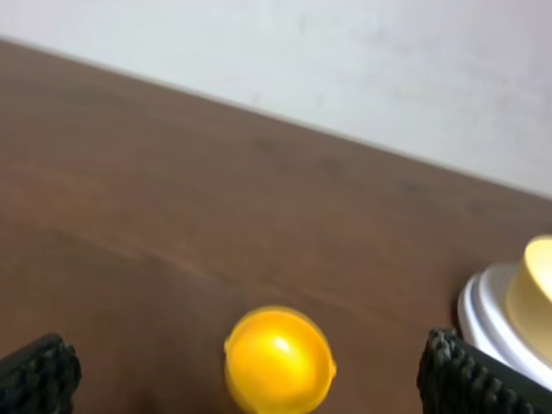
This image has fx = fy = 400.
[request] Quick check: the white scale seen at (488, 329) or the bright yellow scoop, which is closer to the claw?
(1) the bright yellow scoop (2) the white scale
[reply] 1
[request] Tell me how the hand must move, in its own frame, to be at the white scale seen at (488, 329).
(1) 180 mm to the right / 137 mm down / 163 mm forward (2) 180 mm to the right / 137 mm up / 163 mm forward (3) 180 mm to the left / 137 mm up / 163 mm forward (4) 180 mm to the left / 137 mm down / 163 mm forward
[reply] 1
